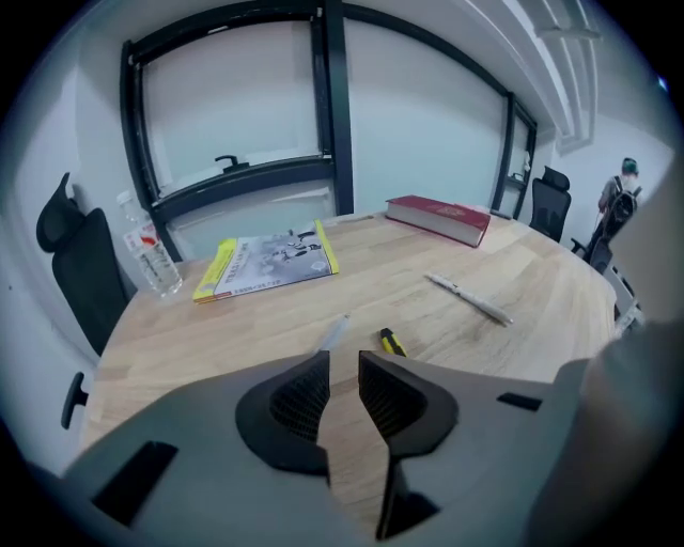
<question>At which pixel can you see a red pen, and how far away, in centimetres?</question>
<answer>not in the image</answer>
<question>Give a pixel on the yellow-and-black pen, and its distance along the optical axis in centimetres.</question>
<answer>391,341, 15.8 centimeters</answer>
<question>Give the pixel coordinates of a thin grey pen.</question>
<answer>333,332</answer>
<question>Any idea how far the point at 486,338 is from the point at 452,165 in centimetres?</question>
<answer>132.3</answer>
